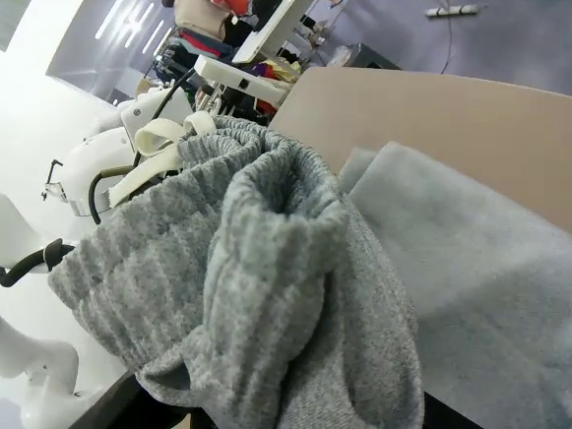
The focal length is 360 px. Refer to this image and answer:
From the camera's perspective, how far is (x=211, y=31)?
3.355 m

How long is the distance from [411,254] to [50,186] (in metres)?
2.609

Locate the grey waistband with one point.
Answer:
(228, 239)

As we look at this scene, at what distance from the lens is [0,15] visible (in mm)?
2463

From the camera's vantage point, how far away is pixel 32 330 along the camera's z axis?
2409 mm

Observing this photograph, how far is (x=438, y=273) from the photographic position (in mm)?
217

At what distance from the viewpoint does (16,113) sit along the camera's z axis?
299.6 centimetres

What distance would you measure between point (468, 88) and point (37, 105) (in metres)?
4.115

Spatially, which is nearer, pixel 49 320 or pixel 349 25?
pixel 49 320

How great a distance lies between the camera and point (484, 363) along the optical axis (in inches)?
6.29

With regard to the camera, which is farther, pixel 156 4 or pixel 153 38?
pixel 153 38

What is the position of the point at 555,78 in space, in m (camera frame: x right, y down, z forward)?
(1.031, -0.522, 1.013)

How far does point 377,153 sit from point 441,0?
2.029 metres

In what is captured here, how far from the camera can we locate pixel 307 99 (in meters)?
0.573

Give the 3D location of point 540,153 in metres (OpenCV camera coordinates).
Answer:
(0.158, -0.038, 0.180)

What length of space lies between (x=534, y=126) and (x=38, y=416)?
84.4 cm

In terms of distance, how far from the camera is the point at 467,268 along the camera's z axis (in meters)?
0.199
